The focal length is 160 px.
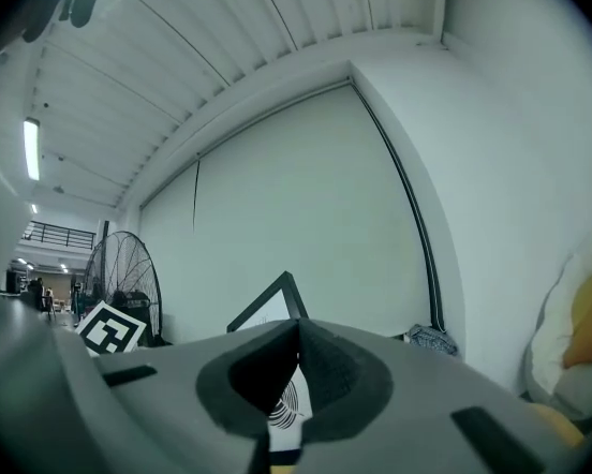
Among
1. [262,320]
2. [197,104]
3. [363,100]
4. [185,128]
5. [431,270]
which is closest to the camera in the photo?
[262,320]

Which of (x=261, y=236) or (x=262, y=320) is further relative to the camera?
(x=261, y=236)

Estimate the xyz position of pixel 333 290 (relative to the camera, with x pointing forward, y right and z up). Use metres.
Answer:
(0.896, 0.213, -0.307)

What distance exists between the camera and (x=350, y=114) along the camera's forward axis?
1.014 m

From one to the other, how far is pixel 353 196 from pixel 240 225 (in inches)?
31.88

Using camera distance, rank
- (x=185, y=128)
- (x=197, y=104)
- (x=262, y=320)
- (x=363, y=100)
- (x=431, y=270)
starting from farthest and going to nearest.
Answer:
(x=185, y=128) > (x=197, y=104) > (x=363, y=100) > (x=431, y=270) > (x=262, y=320)

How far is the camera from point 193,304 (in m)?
1.262

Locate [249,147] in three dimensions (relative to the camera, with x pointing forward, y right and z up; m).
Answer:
(1.297, -0.409, 0.785)

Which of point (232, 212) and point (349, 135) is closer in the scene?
point (349, 135)

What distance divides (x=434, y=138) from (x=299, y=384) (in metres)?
1.497

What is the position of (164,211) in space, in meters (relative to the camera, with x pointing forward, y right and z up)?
(1.707, -1.642, 0.323)

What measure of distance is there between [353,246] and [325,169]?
1.718 ft

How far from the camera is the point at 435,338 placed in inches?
20.82

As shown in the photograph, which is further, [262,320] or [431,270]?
[431,270]

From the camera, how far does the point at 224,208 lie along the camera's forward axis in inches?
49.97

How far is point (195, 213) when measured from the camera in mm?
1420

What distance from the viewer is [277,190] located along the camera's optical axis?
1108 millimetres

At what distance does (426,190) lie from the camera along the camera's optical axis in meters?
0.649

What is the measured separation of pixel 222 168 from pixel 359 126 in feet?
3.962

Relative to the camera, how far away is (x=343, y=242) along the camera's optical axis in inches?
35.95

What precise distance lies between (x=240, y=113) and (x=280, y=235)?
124.2 cm

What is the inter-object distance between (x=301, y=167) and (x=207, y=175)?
39.59 inches

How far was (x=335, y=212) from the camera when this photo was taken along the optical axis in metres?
0.952
